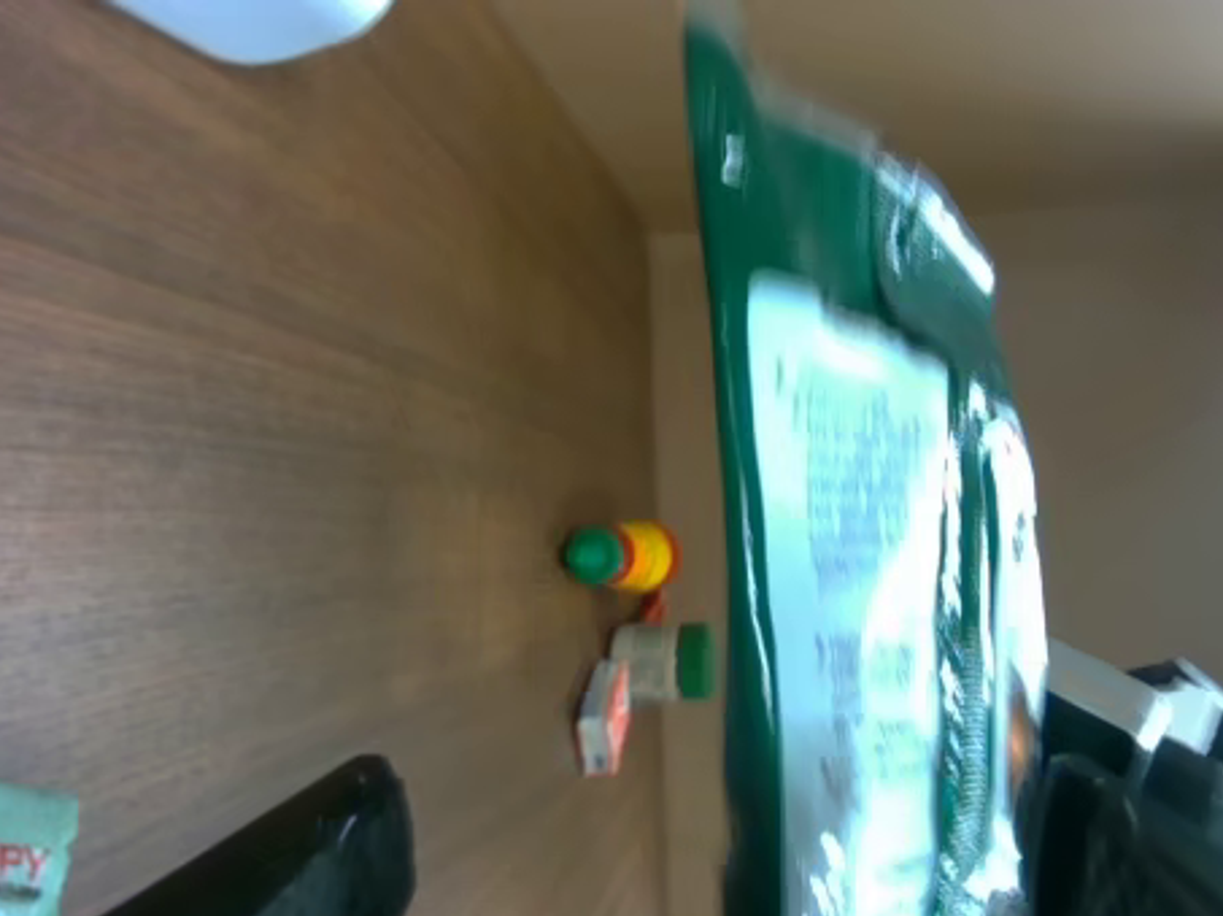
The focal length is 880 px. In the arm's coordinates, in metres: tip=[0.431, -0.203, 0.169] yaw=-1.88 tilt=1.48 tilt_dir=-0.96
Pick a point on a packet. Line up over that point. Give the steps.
Packet: at (862, 436)
Going straight down, the gripper lands: left of the picture
Error right in the picture ≈ -0.022 m, ignoring height (the point only appears right of the landing spot because of the viewpoint)
Error up in the picture ≈ 0.032 m
Picture right, in the arm's axes = (cos(yaw), sin(yaw)) = (cos(-1.88), sin(-1.88)) = (-0.304, -0.953)
Picture up, in the arm's axes = (-sin(yaw), cos(yaw)) = (0.953, -0.304)
Move = error right * picture right + error up * picture up = -0.022 * (-0.304, -0.953) + 0.032 * (0.953, -0.304) = (0.037, 0.011) m
Goal = tip + move = (0.431, -0.203) + (0.037, 0.011) = (0.468, -0.192) m
Distance to move = sqrt(0.037^2 + 0.011^2) = 0.039 m
Lined up already (within 0.02 m)? 0.039 >= 0.02, so no
